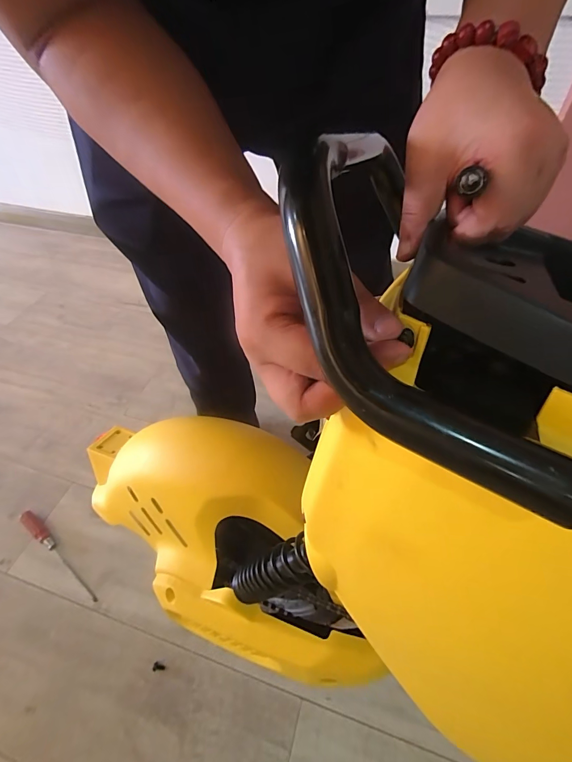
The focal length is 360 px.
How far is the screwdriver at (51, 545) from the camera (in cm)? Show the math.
Edge pixels: (23, 512), (98, 600)
Physical size across the view ~ 23.0 cm
Apparent size = sqrt((98 - 23)**2 + (600 - 512)**2) = 116 px
Distance from the camera = focal length * physical size / apparent size = 360 * 23.0 / 116 = 71.4 cm
